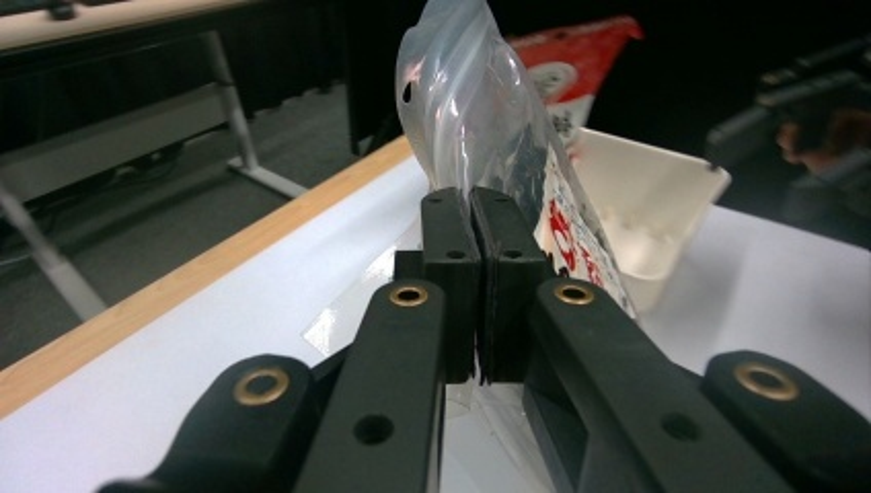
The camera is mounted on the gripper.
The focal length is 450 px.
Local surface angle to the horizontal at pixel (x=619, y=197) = 89 deg
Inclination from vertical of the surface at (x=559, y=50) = 24 deg
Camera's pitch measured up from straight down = 52 deg
